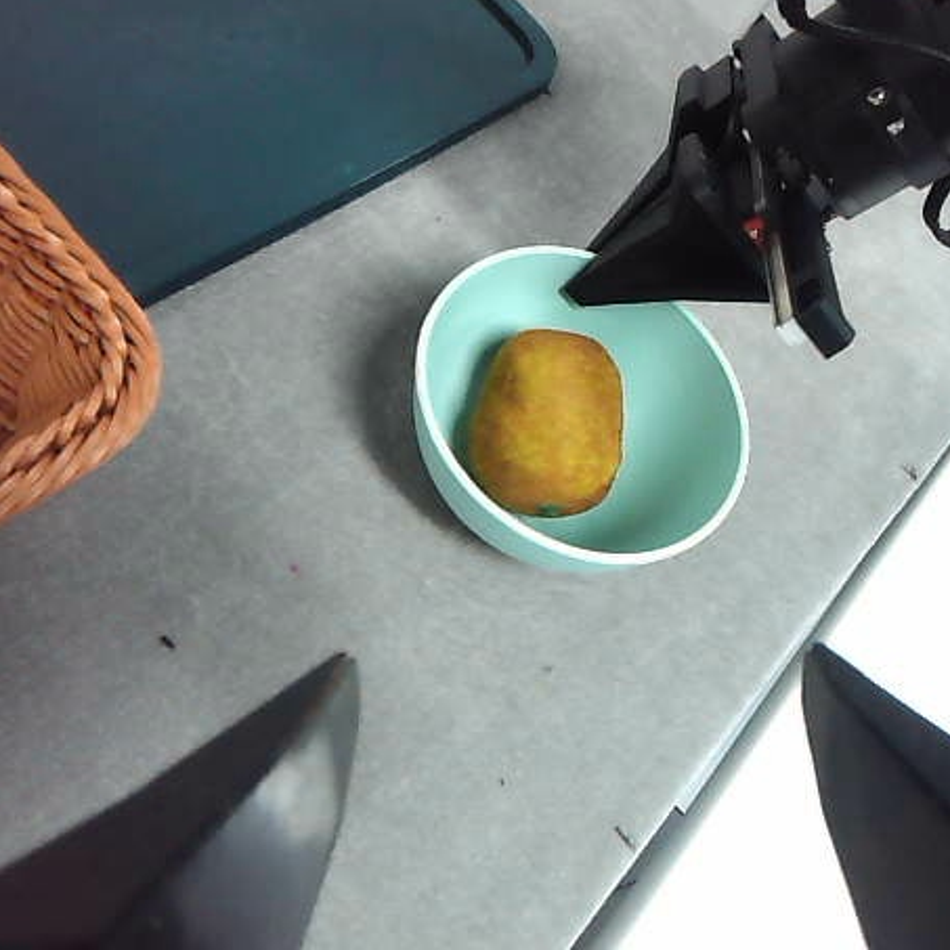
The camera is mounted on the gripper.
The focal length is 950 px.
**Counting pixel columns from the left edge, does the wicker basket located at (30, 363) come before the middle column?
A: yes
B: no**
A

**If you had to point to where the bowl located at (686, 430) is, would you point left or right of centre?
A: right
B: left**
A

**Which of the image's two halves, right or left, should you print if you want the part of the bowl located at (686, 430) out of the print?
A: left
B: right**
A

